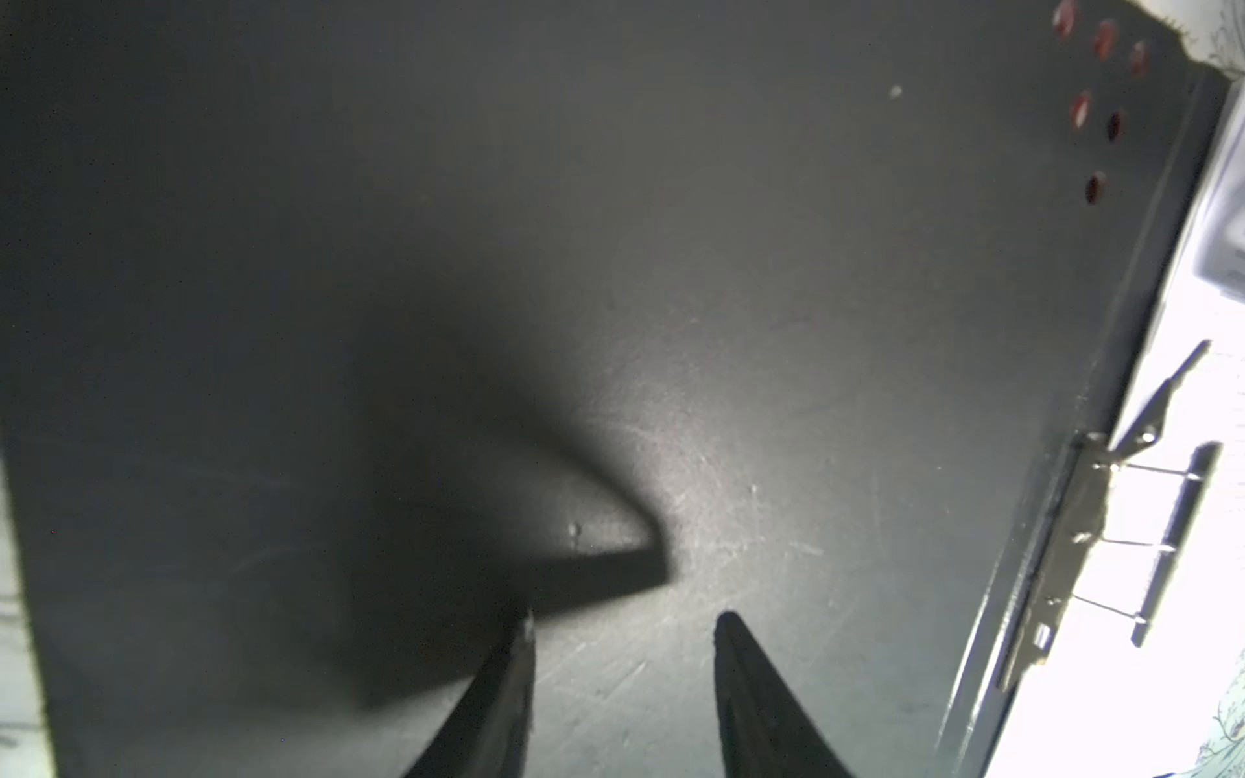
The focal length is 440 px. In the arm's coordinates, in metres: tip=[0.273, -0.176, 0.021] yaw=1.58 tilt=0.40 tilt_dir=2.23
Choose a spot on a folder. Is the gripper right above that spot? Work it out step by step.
Folder: at (673, 271)
Where the gripper would land: (609, 619)
Error right in the picture: about 0.013 m
Error up in the picture: about 0.072 m
Picture right, in the arm's axes = (cos(yaw), sin(yaw)) = (cos(1.58), sin(1.58)) = (-0.009, 1.000)
Picture up, in the arm's axes = (-sin(yaw), cos(yaw)) = (-1.000, -0.009)
Move = error right * picture right + error up * picture up = 0.013 * (-0.009, 1.000) + 0.072 * (-1.000, -0.009) = (-0.072, 0.012) m
Target = tip + move = (0.273, -0.176) + (-0.072, 0.012) = (0.201, -0.164) m
Distance to move = sqrt((-0.072)^2 + 0.012^2) = 0.073 m
Lined up (within 0.02 m)? 0.073 >= 0.02, so no
